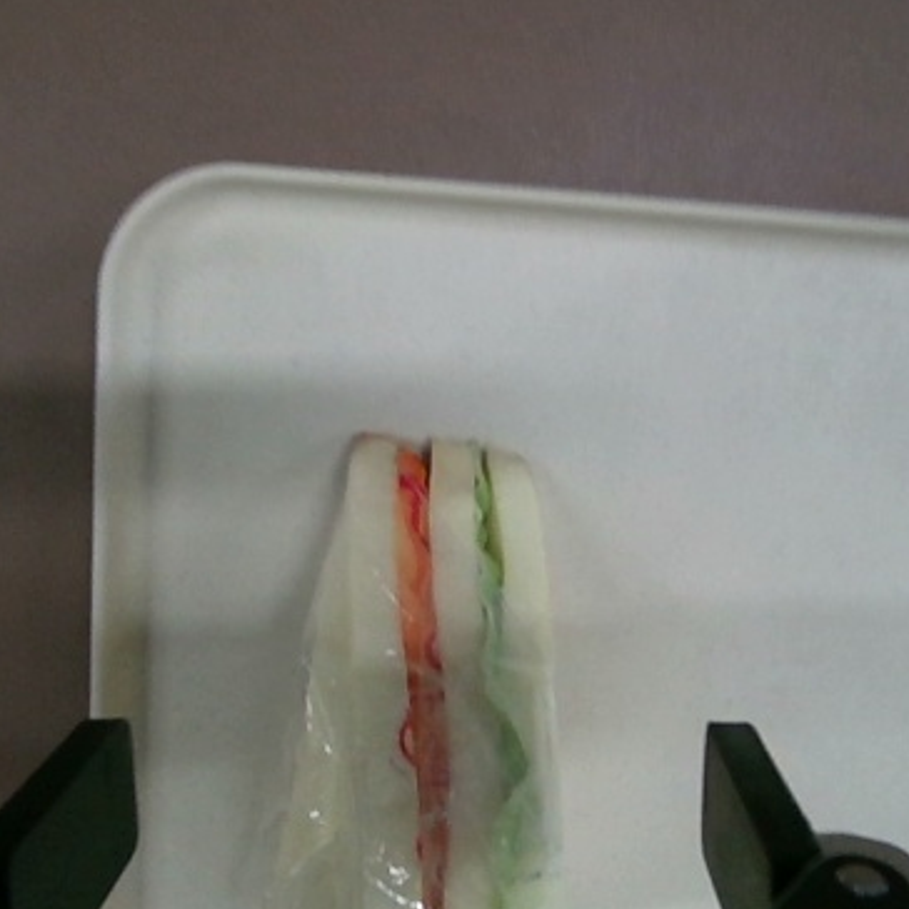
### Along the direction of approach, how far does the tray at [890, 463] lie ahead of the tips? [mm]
~111mm

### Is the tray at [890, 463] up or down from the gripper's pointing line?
Up

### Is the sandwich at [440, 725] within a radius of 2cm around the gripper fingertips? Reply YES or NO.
NO

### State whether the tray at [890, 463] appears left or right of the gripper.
Right

